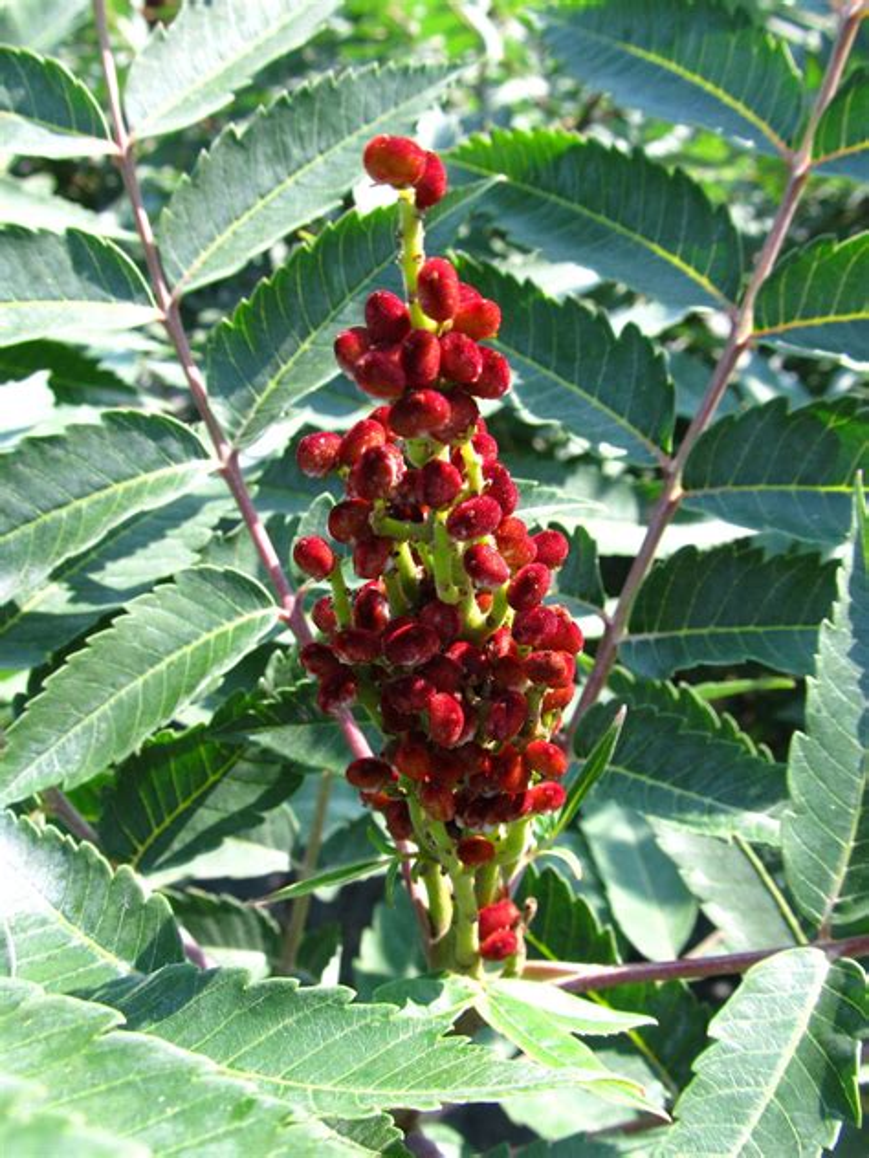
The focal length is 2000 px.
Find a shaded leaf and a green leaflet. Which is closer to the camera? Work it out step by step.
Shaded leaf: pixel (321, 1039), depth ≈ 24.8 cm
Green leaflet: pixel (607, 215), depth ≈ 34.9 cm
Compare the depths: 24.8 < 34.9
Closer to the camera: shaded leaf
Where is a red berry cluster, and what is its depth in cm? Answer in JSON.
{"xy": [437, 567], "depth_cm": 26.2}
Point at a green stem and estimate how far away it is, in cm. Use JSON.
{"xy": [413, 255], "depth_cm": 25.0}
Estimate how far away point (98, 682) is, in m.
0.297
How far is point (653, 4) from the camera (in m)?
0.359
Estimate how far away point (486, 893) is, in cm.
29.4
